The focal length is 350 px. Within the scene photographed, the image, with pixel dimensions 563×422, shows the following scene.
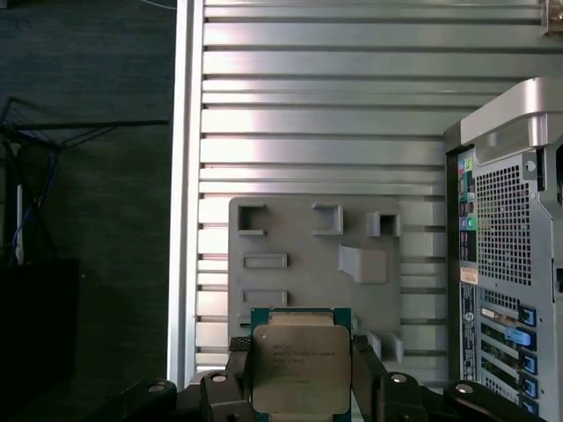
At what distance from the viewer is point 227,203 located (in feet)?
1.50

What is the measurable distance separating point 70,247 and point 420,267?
1.28 metres

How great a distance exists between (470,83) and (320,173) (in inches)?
9.15

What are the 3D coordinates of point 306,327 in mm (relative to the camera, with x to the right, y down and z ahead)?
(12, 49, 152)

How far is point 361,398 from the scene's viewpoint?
12.8cm

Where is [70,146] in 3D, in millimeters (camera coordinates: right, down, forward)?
(-732, -239, 1213)

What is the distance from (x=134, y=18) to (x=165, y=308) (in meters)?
1.12

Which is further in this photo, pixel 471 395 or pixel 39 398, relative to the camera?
pixel 39 398

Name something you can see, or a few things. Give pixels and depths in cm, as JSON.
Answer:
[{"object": "grey parts holder", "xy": [318, 256], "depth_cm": 44.4}, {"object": "cpu", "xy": [299, 368], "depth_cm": 15.1}]

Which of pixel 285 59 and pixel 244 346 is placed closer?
pixel 244 346

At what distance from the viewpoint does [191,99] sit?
0.47 meters

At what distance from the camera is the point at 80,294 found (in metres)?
1.28

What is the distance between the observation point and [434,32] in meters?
0.46

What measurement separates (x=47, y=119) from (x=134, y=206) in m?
0.49

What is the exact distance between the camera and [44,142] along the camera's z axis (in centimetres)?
114.4

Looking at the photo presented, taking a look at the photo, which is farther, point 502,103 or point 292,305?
point 292,305

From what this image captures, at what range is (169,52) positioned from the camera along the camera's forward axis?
1332 mm

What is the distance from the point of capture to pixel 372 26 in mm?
465
